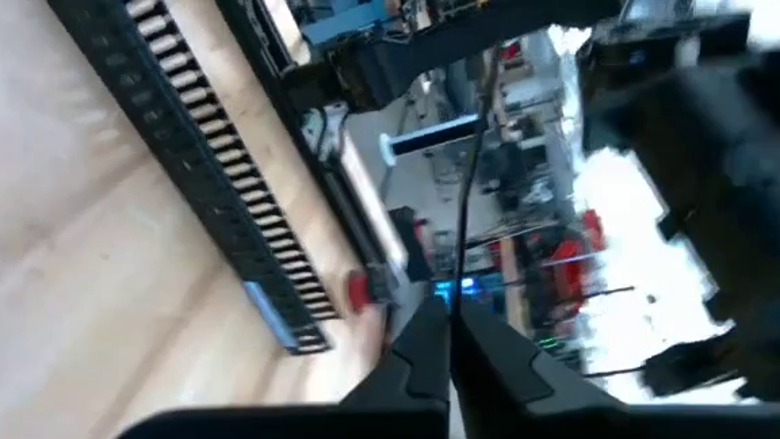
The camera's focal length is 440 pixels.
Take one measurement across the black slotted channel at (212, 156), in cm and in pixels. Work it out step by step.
True span ≈ 6.4 cm
Edge pixels: (175, 182), (240, 138)
Apparent span = √((240 - 175)² + (182 - 138)²) = 78 px
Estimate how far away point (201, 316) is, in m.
0.35
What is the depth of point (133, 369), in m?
0.28
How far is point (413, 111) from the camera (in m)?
4.77
